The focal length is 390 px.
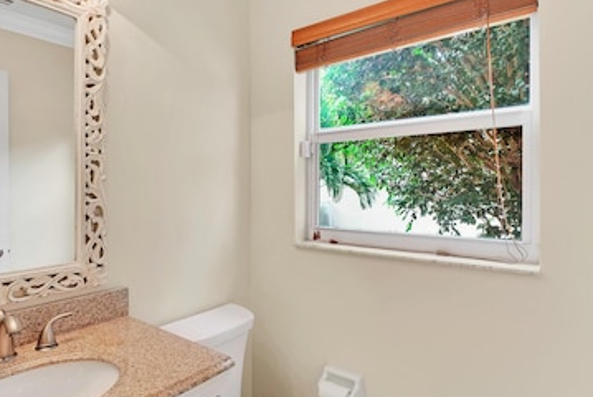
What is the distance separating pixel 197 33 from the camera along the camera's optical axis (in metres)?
1.56

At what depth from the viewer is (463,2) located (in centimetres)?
128

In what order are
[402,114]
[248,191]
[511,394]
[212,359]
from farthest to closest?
1. [248,191]
2. [402,114]
3. [511,394]
4. [212,359]

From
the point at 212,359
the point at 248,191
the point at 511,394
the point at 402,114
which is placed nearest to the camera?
the point at 212,359

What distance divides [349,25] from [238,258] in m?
1.11

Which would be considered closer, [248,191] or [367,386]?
[367,386]

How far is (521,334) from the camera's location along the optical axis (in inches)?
49.5

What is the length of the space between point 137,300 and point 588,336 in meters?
1.41

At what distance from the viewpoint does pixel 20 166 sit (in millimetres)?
1079

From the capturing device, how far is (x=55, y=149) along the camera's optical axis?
44.6 inches

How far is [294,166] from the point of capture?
5.62 ft

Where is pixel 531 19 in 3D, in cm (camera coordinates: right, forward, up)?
(73, 126, 57)

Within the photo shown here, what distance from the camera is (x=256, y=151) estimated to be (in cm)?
183

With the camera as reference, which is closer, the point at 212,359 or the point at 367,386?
the point at 212,359

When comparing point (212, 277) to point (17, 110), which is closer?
point (17, 110)

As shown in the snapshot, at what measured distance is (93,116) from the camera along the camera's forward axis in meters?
1.21

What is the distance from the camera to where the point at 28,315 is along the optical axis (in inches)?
43.0

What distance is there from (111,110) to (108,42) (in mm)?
227

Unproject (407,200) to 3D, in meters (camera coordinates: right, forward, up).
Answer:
(0.42, 1.55, 0.00)

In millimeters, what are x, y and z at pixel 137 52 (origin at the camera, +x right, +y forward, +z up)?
(-583, 1339, 534)

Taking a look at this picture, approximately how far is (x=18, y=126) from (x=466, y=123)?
1.43 m

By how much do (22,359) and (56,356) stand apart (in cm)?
8

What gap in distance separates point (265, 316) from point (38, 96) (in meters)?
1.28
